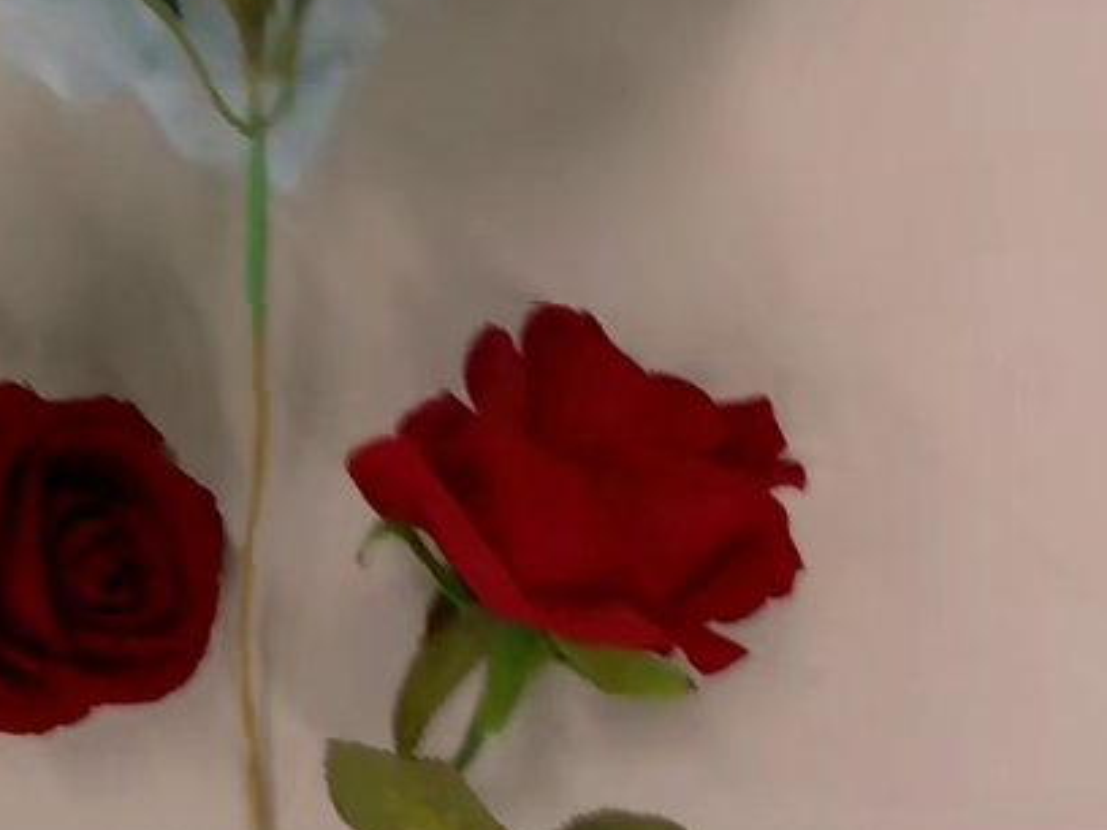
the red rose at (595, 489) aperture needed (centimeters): 5.5
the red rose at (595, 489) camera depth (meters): 0.199
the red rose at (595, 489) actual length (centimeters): 8.3
